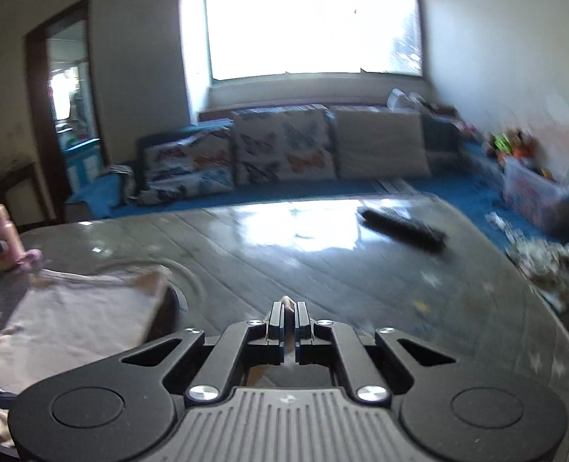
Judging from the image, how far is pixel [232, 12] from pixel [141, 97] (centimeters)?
127 cm.

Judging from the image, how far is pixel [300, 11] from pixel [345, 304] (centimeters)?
280 cm.

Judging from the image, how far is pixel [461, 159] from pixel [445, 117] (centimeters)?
44 cm.

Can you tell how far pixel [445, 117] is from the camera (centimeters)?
187 cm.

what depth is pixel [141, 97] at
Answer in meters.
1.78 m.

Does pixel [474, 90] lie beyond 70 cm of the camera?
Yes.

